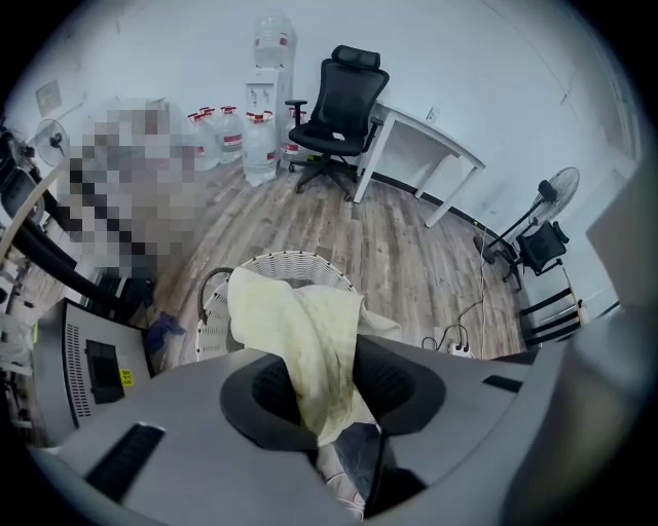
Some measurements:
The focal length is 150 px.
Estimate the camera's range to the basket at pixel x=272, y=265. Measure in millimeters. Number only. 487
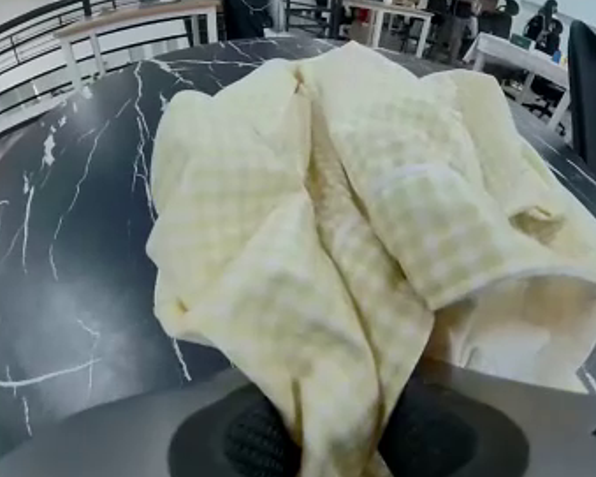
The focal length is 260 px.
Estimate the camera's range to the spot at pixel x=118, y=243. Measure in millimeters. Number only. 156
